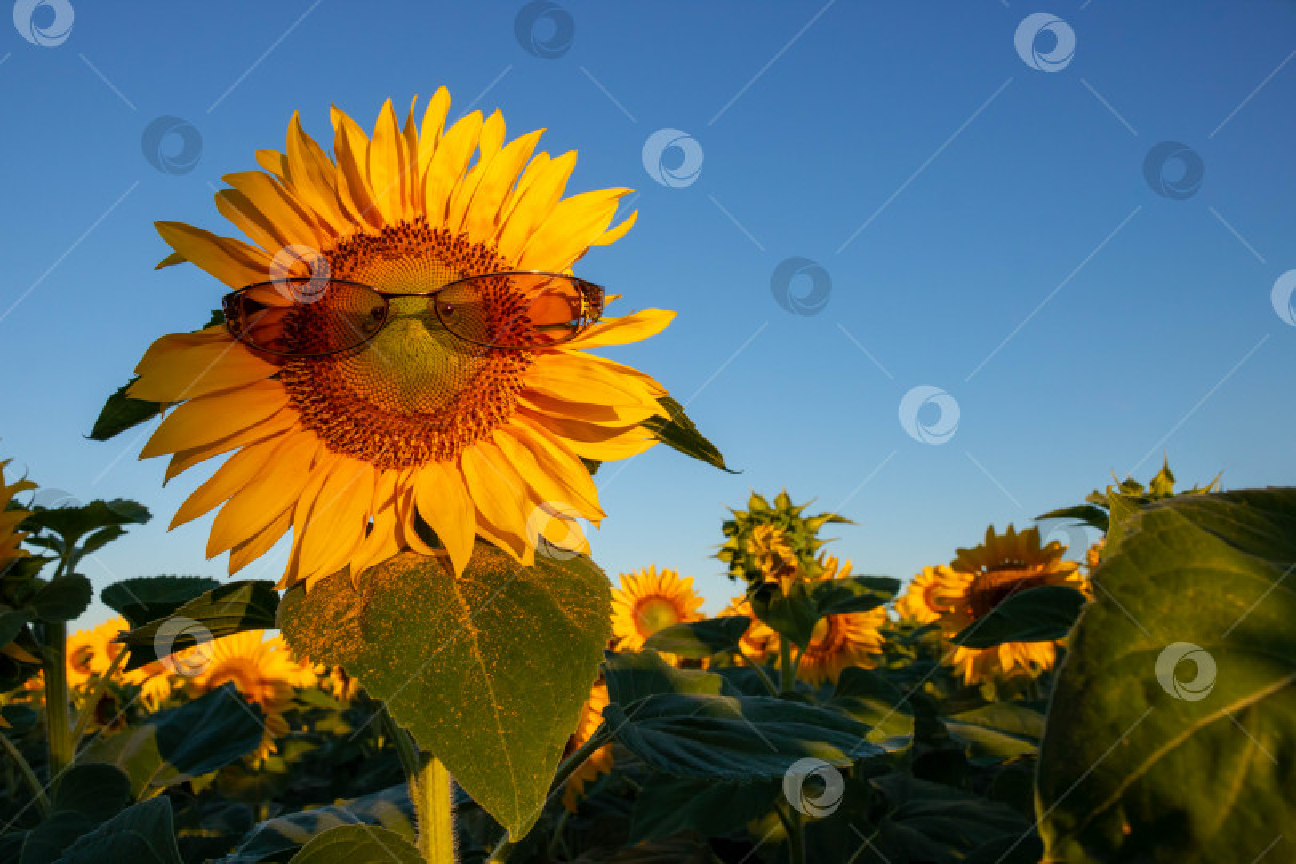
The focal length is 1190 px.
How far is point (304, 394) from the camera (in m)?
0.460
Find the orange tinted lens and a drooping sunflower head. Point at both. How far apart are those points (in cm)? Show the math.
Orange tinted lens: at (306, 316), depth ≈ 44.8 cm
Drooping sunflower head: at (399, 349), depth ≈ 44.8 cm
Gap in the image plane ≈ 3.7 cm
Depth gap = 44.8 - 44.8 = 0.0 cm
Distance = sqrt(gap in the image plane^2 + depth gap^2) = sqrt(3.7^2 + 0.0^2) = 3.7 cm
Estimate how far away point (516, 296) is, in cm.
45.6
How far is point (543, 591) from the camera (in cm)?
40.7
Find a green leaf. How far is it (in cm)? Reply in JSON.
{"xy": [468, 661], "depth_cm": 38.2}
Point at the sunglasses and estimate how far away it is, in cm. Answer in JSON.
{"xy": [450, 304], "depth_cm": 44.8}
